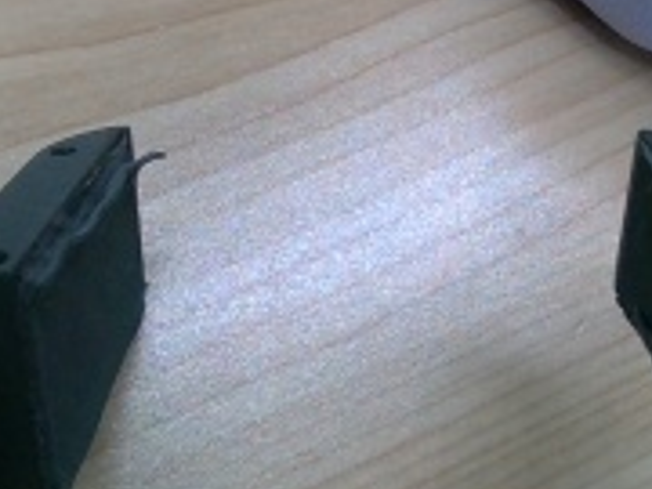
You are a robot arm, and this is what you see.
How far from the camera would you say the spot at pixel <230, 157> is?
approx. 12 cm
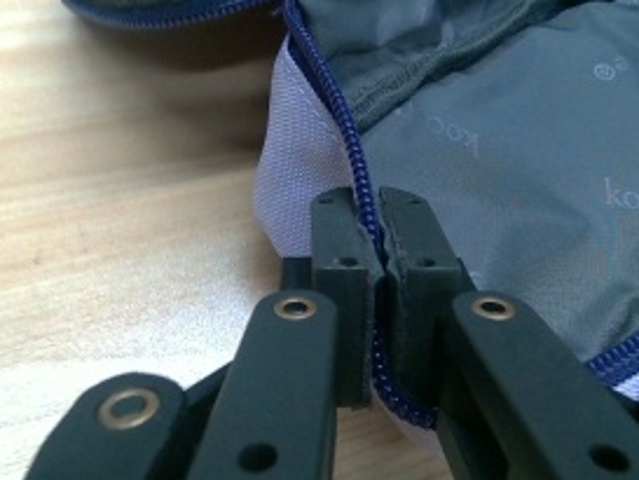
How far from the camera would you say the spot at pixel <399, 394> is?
approx. 8 cm
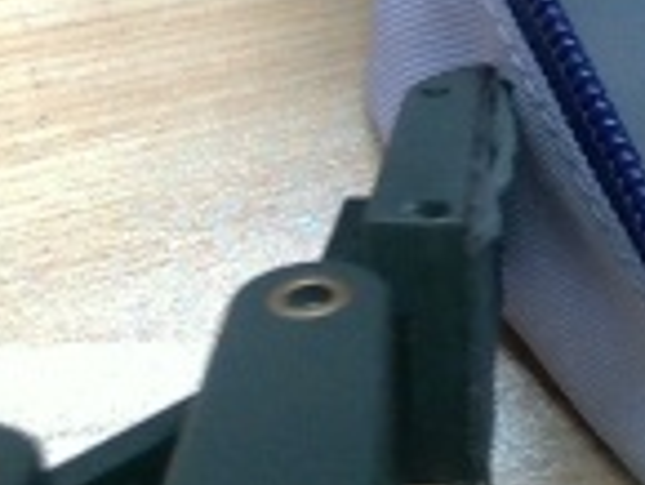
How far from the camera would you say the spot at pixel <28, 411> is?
approx. 12 cm
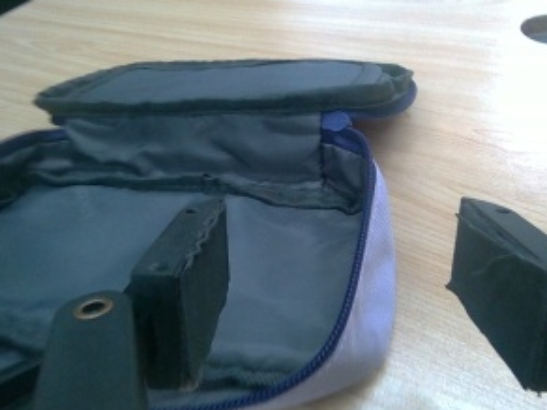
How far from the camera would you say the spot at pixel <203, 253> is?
approx. 8 cm
